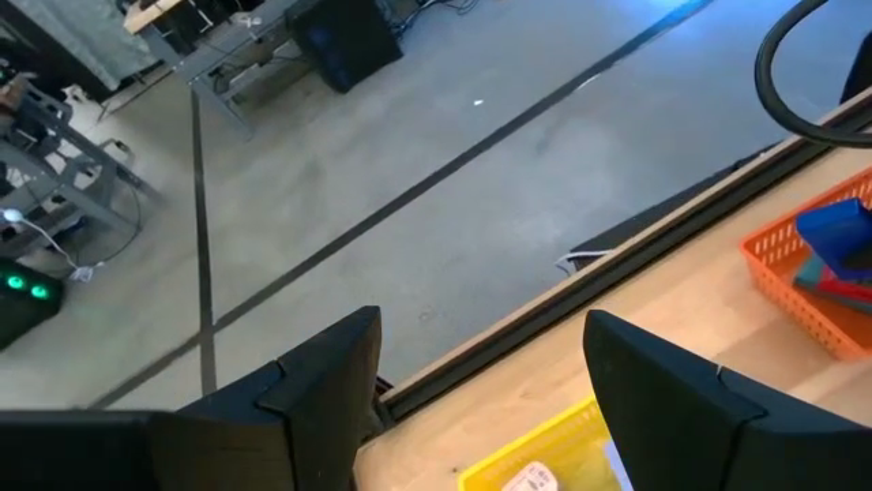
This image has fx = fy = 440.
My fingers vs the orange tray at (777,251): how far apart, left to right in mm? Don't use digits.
Right two hundred seventy-seven millimetres
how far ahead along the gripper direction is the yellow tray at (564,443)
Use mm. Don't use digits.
One hundred eighty millimetres
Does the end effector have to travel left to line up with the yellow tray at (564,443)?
No
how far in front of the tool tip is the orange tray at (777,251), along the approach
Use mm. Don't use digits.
Two hundred fifty-five millimetres
